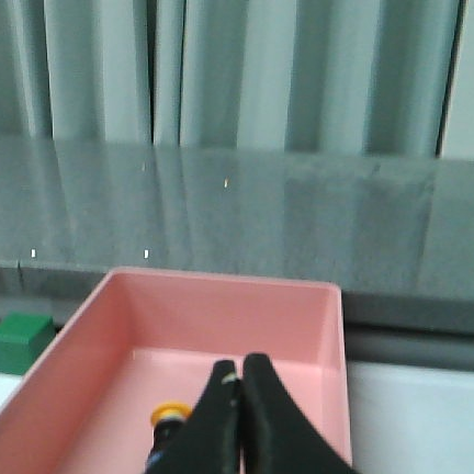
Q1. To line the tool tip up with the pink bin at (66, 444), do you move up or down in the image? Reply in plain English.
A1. Shift down, then it points at the pink bin at (66, 444).

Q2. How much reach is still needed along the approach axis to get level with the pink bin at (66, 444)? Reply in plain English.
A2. I'd say 0.277 meters.

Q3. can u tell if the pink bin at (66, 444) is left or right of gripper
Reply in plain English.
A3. Left for the pink bin at (66, 444).

